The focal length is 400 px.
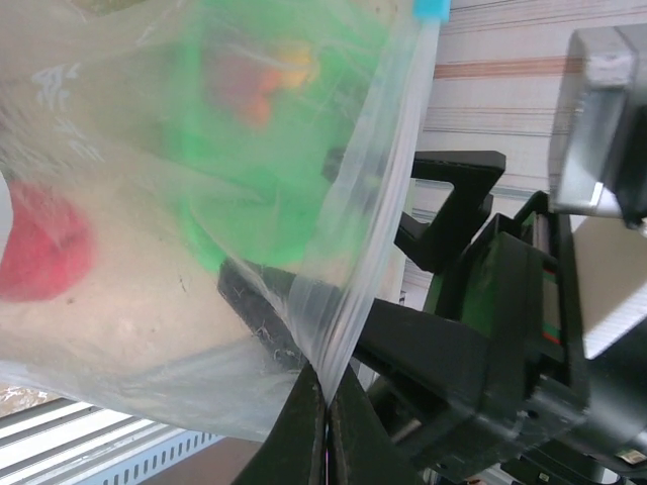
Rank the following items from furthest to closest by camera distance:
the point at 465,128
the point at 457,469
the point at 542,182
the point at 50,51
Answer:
the point at 465,128, the point at 542,182, the point at 50,51, the point at 457,469

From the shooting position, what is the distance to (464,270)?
0.555 ft

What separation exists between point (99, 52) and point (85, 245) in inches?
5.86

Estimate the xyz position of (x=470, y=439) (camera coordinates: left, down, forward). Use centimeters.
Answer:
(-3.7, 4.9, 9.6)

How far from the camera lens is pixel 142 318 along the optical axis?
0.317 meters

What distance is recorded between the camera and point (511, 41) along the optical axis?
72.0 cm

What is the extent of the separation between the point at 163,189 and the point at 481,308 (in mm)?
269

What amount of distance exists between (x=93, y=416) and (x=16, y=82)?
30.9cm

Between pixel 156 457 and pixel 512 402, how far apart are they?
19.26 inches

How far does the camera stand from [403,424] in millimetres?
108

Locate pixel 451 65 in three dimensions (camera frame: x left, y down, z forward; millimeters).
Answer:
(-267, -354, 791)

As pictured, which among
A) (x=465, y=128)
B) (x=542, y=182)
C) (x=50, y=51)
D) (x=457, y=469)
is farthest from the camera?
(x=465, y=128)

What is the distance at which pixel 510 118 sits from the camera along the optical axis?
730 mm

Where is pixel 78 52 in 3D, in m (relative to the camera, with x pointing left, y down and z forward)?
(0.184, -0.144, 0.297)

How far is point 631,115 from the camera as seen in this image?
8.2cm

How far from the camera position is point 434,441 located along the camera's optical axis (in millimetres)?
104

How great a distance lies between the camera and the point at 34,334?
0.311 meters

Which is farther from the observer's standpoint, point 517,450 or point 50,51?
point 50,51

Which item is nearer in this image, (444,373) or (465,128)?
(444,373)

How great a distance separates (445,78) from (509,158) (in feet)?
0.696

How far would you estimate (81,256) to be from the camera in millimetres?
296

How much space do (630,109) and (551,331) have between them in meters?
0.056

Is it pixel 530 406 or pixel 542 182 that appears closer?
pixel 530 406
